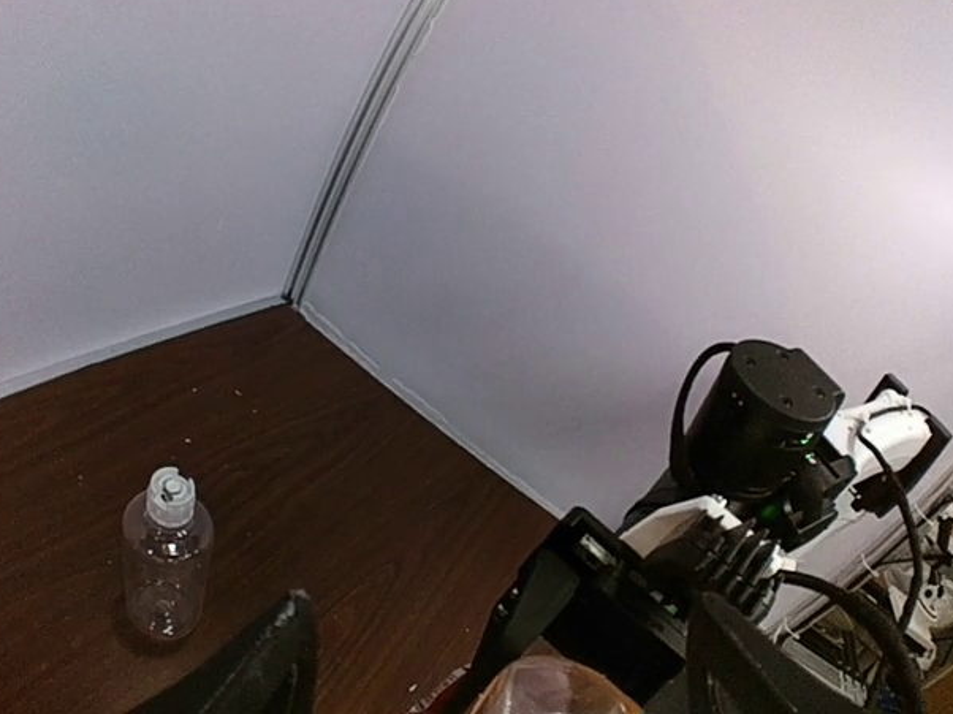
Measure the sideways offset of the whitish bottle cap from the jaws.
(a) 20.7 centimeters left
(b) 20.7 centimeters right
Answer: (a)
How far ahead of the fingertips, in the direction they point, is the whitish bottle cap?
(a) 30.7 centimeters
(b) 60.1 centimeters
(c) 15.7 centimeters
Answer: (c)
